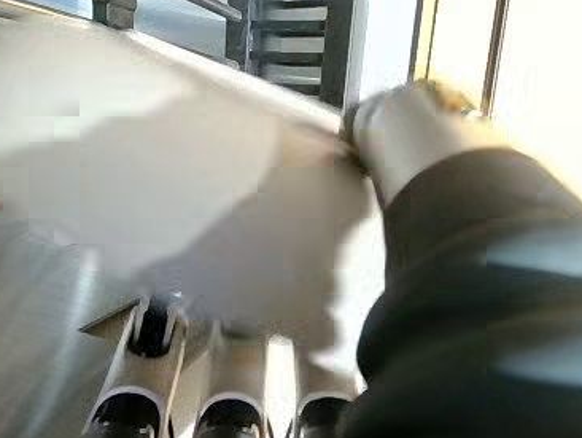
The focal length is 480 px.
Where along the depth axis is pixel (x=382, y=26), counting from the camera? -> 28.3 centimetres
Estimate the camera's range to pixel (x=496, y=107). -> 40.2 centimetres
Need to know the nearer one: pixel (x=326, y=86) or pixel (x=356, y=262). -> pixel (x=356, y=262)
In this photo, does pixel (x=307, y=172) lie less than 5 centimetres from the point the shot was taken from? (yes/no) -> no
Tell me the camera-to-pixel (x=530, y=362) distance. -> 4.7 centimetres
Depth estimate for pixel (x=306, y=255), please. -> 9.8 centimetres
